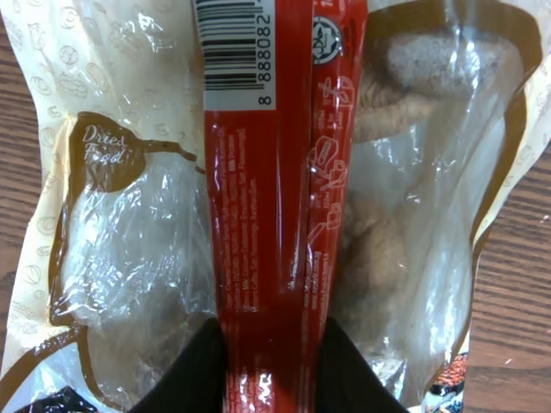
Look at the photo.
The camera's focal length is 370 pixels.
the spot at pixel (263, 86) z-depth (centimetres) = 6
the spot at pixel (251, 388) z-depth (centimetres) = 8
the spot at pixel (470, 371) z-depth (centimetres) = 13
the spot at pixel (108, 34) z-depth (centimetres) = 8
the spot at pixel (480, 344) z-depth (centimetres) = 12
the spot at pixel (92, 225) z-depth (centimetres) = 10
